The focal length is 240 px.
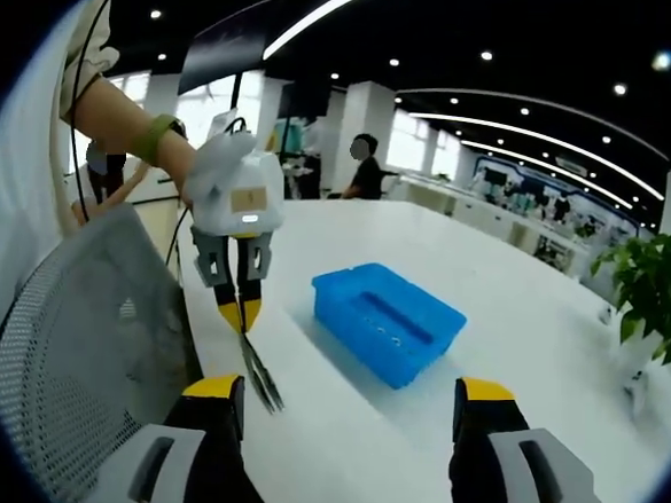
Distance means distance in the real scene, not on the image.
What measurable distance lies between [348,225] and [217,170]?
1.950ft

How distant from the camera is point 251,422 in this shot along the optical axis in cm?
16.2

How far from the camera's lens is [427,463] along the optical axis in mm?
136

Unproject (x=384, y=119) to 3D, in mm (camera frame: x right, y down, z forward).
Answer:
(859, -2395, 3854)

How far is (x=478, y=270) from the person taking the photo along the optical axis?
1.805ft

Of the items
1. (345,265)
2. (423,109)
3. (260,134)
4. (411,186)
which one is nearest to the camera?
(345,265)

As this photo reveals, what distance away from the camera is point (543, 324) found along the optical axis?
34.3cm

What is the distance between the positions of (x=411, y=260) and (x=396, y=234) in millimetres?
187

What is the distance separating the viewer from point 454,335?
23.2 cm

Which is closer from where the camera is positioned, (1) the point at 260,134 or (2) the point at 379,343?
(2) the point at 379,343

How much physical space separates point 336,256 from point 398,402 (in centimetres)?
33.9

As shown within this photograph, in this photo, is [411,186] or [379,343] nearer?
[379,343]

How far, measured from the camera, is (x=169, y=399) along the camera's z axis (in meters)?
0.166

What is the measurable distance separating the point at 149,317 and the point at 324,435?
0.801 ft

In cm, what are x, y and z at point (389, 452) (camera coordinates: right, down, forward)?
(4.4, 17.0, 15.0)

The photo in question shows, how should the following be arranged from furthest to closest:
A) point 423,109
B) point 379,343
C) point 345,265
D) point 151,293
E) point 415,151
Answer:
1. point 415,151
2. point 423,109
3. point 345,265
4. point 151,293
5. point 379,343

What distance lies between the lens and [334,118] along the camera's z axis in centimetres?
442.4

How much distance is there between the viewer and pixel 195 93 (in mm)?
2922

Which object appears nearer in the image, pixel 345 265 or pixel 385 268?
pixel 385 268

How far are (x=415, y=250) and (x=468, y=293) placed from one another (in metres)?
0.210

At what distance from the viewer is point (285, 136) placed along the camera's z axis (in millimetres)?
1823

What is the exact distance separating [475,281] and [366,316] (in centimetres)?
32.6

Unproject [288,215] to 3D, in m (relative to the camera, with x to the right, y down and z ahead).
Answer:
(-0.145, -0.109, 0.730)
